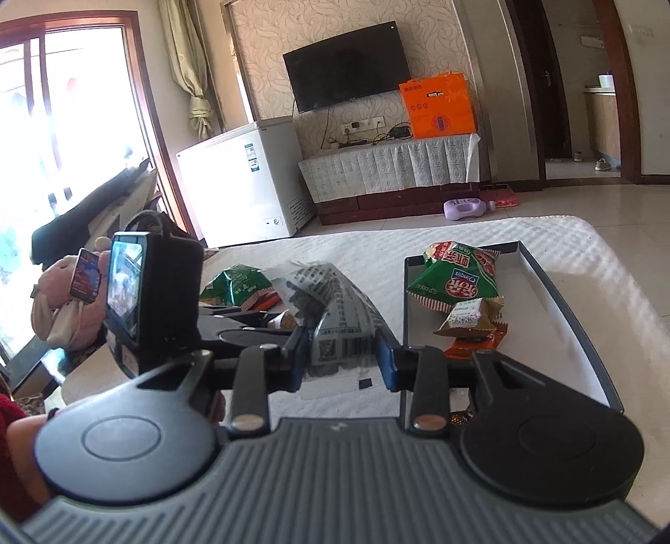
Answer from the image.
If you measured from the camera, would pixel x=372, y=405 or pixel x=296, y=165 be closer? Pixel x=372, y=405
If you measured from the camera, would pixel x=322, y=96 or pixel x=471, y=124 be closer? Pixel x=471, y=124
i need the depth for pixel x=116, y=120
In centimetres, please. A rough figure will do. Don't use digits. One hundred eighty-seven centimetres
